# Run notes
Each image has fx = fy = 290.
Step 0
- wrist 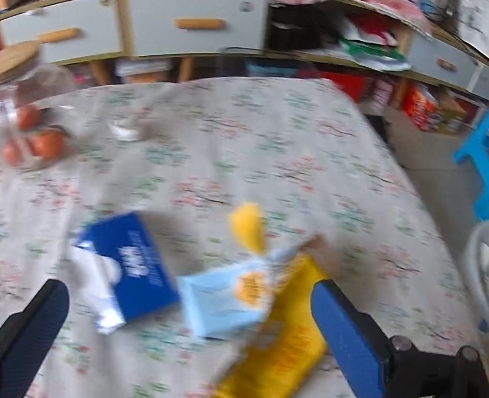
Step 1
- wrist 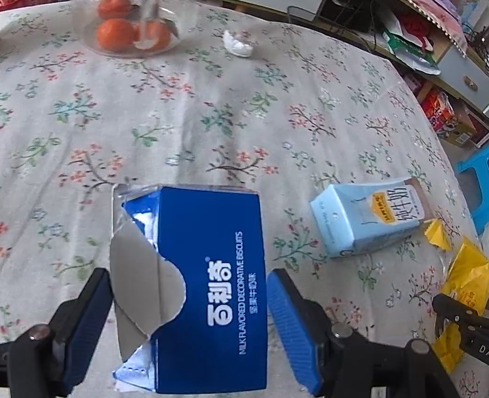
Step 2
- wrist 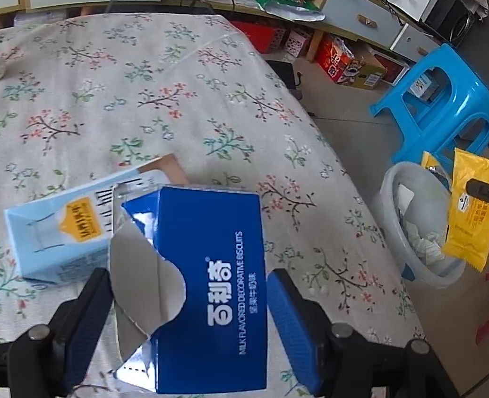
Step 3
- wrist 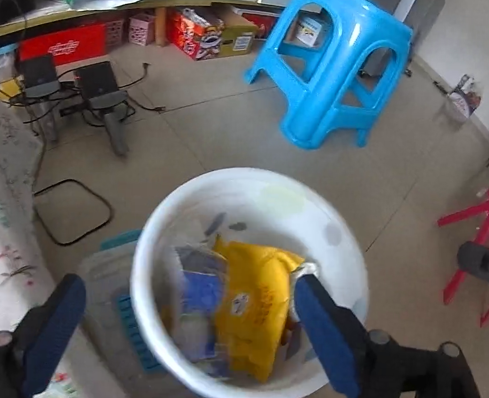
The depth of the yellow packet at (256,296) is 9.8 inches.
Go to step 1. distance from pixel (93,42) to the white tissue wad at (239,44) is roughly 6.2 inches
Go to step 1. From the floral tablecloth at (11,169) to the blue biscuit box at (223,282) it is 7.2 inches.
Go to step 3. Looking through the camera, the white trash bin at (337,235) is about 10.1 inches away.
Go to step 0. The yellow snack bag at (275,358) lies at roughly 7.1 inches from the camera.
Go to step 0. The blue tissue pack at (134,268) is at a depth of 8.3 inches.
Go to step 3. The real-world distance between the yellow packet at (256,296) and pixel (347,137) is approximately 34.5 inches.
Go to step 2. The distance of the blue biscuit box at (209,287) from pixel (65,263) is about 3.4 inches.
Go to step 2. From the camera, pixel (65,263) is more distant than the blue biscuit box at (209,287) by 1.0 inches.
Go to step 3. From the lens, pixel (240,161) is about 28.1 inches away.
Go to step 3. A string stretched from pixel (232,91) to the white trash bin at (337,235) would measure 29.4 inches.
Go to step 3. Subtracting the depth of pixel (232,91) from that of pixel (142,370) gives -23.7 inches.
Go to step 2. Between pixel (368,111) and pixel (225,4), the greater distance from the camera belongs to pixel (368,111).
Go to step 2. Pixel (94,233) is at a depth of 5.8 inches.
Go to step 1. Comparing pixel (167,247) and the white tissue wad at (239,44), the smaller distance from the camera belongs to pixel (167,247).
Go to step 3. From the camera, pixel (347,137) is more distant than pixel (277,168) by 9.2 inches.
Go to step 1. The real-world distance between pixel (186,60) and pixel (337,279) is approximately 9.9 inches.
